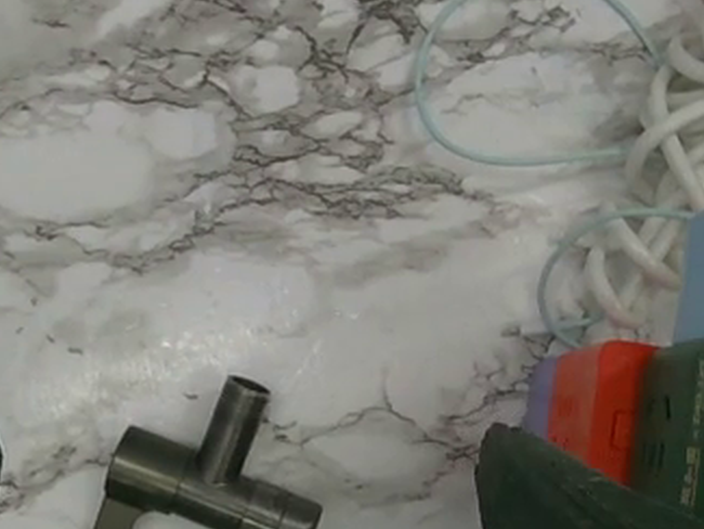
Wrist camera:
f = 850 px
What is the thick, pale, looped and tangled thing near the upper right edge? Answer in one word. Cord
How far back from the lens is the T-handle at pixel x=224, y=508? 32.7cm
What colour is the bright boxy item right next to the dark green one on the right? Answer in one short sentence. The bright boxy item is red.
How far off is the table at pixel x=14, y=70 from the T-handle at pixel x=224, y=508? 21.4cm
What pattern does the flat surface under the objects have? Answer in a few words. Grey marble veining on white
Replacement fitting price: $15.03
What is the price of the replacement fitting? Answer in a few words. $15.03
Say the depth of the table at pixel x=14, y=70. 37.4cm
